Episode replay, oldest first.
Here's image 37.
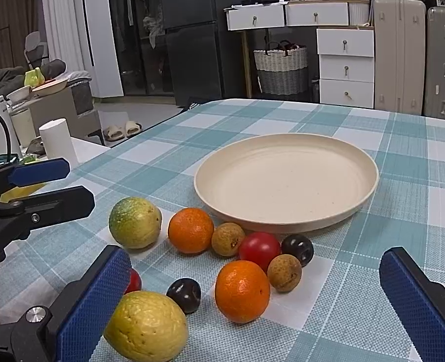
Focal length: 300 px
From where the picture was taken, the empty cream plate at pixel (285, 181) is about 14.7 inches away.
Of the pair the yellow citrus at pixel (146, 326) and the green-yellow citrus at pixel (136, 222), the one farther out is the green-yellow citrus.
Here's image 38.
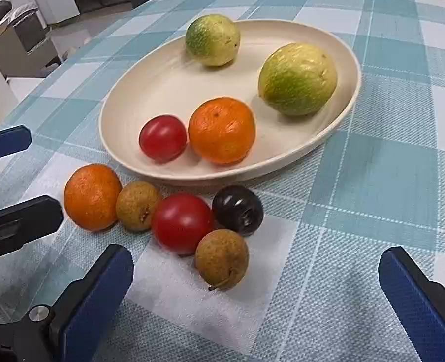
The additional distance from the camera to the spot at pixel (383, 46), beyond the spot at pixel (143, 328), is 4.4 inches.
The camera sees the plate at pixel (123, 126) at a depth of 9.7 inches.
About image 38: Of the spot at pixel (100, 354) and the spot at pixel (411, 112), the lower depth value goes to the spot at pixel (100, 354).
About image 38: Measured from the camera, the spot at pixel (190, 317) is 5.9 inches away.
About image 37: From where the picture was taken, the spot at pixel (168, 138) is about 22.5 inches away.
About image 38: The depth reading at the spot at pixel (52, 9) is 103.8 inches.
